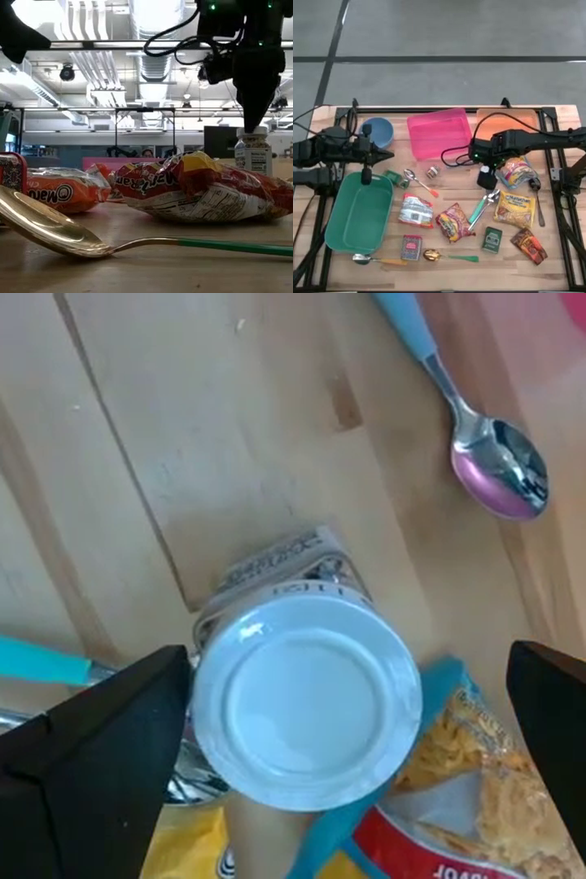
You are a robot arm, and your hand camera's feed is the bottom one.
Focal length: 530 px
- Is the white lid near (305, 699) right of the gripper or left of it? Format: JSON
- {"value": "left"}
